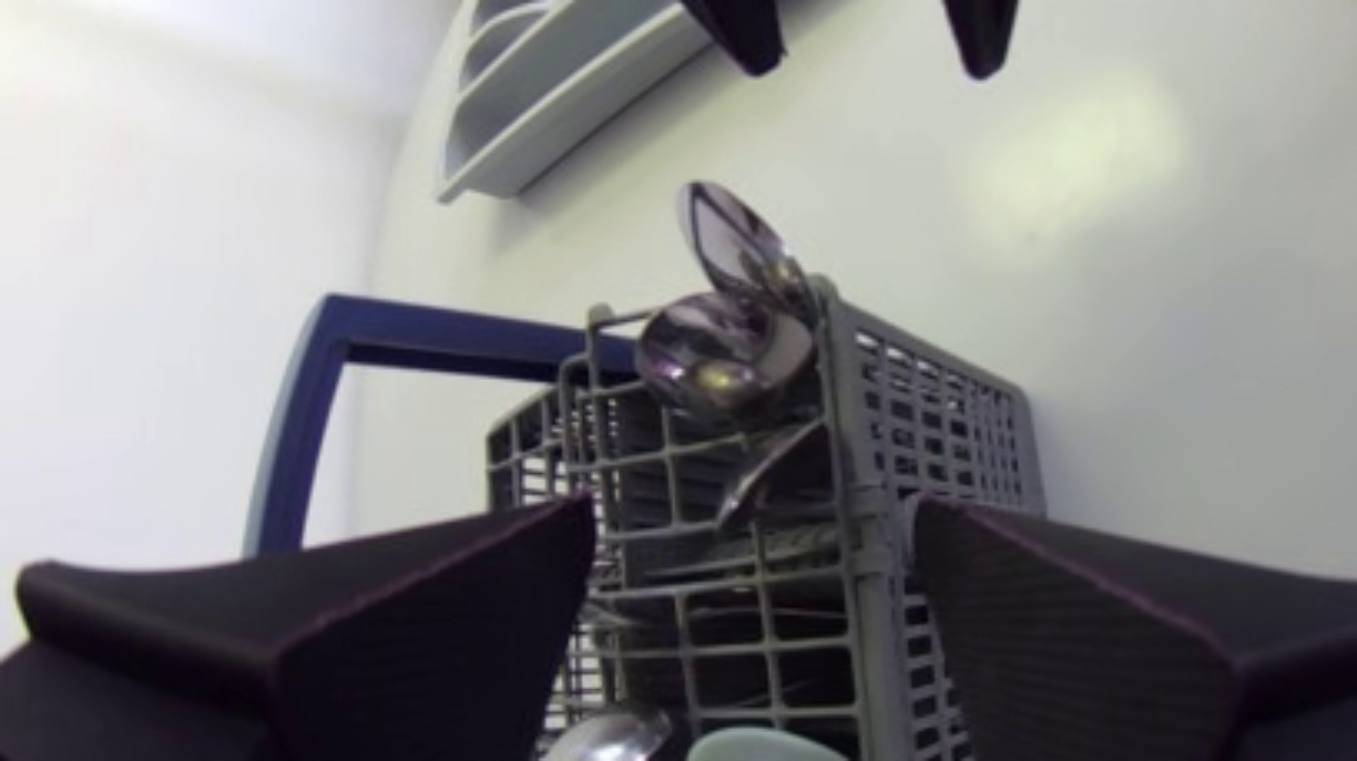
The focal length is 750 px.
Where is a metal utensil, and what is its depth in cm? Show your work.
Pixel: (723, 347)
Edge pixels: (649, 323), (786, 391)
Span in pixels = sqrt((786 - 649)^2 + (391 - 323)^2) = 153 px
Real span: about 3.2 cm
Depth = focal length * real span / span in pixels = 750 * 3.2 / 153 = 15.7 cm
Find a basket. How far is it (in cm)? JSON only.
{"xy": [773, 623], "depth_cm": 15.2}
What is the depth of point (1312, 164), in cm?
19.2
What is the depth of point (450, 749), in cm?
6.1
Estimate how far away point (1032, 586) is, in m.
0.071
